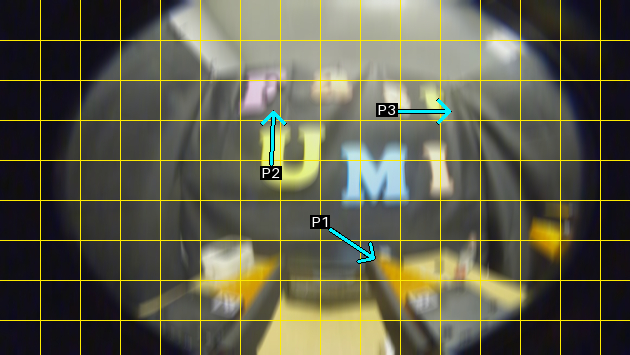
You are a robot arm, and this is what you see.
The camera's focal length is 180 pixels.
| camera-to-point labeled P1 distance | 0.142 m |
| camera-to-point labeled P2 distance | 0.927 m |
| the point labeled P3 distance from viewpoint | 0.909 m |
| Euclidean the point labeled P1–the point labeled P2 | 0.981 m |
